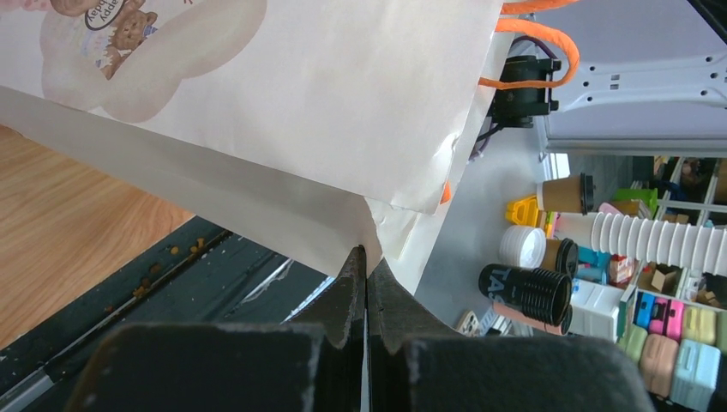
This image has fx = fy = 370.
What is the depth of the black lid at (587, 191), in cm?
74.0
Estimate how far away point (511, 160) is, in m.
0.732
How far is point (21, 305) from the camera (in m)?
0.256
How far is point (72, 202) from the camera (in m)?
0.268
